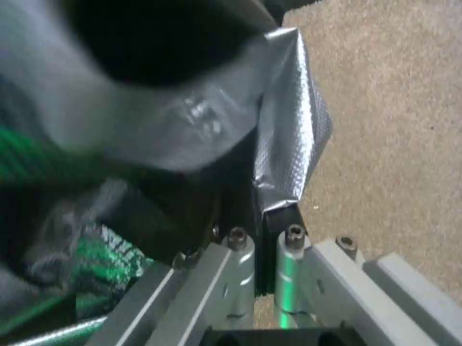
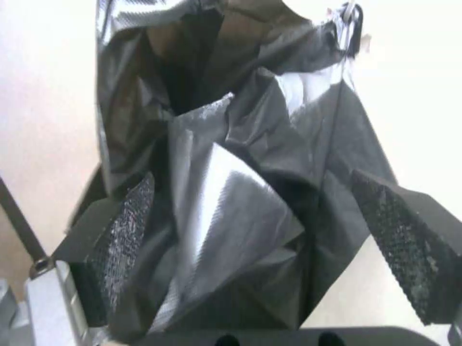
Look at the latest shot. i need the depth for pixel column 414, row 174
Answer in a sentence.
Pixel column 414, row 174 is at a depth of 27.4 cm.
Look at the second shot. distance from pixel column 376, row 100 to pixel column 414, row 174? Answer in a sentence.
The vector from pixel column 376, row 100 to pixel column 414, row 174 has a length of 7.9 cm.
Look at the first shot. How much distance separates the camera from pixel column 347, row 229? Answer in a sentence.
Relative to the camera, pixel column 347, row 229 sits at a depth of 30.2 cm.
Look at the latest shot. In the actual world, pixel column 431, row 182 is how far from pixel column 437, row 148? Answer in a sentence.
Measured in 3D, the distance from pixel column 431, row 182 to pixel column 437, row 148 is 2.9 cm.
